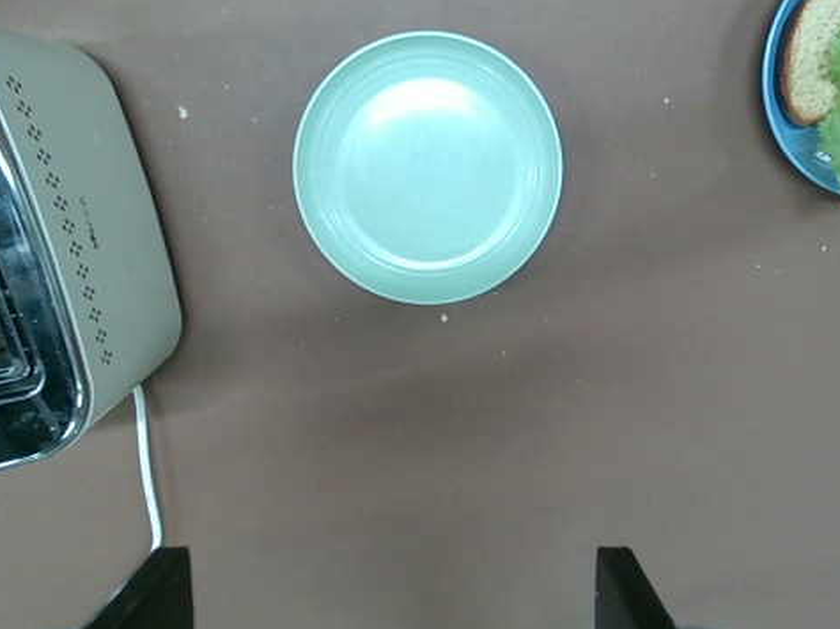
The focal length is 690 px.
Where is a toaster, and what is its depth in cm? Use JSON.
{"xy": [15, 231], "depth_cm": 35.1}
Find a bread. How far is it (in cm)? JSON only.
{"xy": [826, 9], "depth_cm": 49.0}
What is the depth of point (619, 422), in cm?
58.4
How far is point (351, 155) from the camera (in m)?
0.52
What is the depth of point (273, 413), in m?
0.57
